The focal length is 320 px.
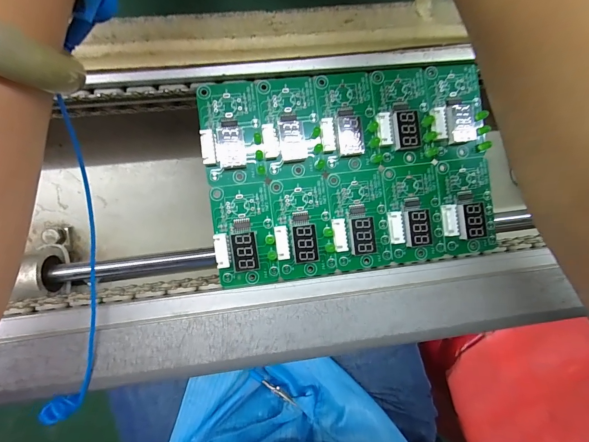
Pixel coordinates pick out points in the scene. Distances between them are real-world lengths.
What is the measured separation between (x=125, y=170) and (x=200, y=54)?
0.506 feet

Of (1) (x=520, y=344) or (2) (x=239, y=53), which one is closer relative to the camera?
(2) (x=239, y=53)

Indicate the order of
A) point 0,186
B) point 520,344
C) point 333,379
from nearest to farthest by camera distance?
point 0,186
point 333,379
point 520,344

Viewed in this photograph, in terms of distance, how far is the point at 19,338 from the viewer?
0.173 meters

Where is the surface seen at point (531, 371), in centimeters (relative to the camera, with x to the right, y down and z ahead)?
(39.6, 25.1, 53.1)

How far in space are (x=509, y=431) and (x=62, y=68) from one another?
76.4 cm

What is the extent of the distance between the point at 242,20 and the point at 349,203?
0.407 feet

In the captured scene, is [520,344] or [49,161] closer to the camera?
[49,161]

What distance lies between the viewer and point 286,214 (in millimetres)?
198

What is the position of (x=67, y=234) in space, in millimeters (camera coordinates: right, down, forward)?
(-202, 12, 283)

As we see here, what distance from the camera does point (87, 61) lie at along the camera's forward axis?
0.176 metres

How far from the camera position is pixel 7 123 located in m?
0.103

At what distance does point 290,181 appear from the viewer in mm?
199

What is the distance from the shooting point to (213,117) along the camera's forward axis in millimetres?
194

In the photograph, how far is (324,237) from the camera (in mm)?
202

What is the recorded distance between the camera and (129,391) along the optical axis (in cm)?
34.1

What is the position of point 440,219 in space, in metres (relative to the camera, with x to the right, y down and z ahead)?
(0.096, -0.001, 0.208)

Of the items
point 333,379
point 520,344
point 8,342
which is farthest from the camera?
point 520,344

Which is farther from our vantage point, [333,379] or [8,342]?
[333,379]

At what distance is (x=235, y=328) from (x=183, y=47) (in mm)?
163

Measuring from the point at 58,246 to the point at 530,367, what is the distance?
27.02 inches

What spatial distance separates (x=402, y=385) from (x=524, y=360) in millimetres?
326

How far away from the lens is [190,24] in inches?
7.01
